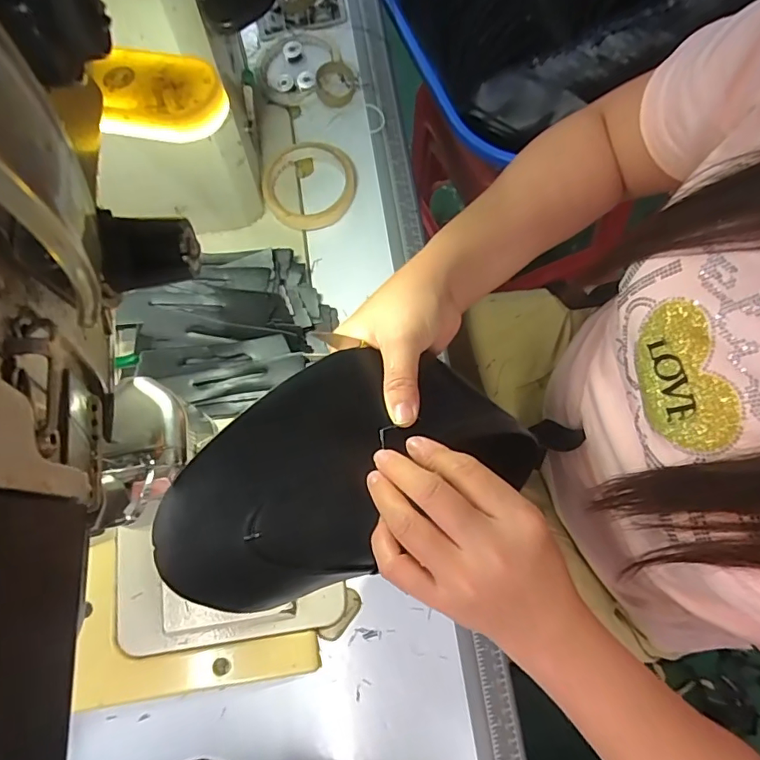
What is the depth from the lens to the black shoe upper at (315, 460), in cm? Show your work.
Edges: (157, 568), (581, 433)
Real span across the view ≈ 28.8 cm
Span in the image = √((581 − 157)² + (568 − 433)²) = 445 px
Focal length ≈ 510 px
Depth = focal length × real span / span in the image = 510 × 28.8 / 445 = 33.0 cm
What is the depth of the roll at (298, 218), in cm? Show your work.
Edges: (261, 186), (357, 186)
Real span across the view ≈ 9.1 cm
Span in the image = 357 − 261 = 96 px
Depth = focal length × real span / span in the image = 510 × 9.1 / 96 = 48.3 cm
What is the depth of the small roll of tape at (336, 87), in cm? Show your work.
Edges: (336, 60), (336, 108)
Real span across the view ≈ 4.8 cm
Span in the image = 108 − 60 = 48 px
Depth = focal length × real span / span in the image = 510 × 4.8 / 48 = 51.0 cm
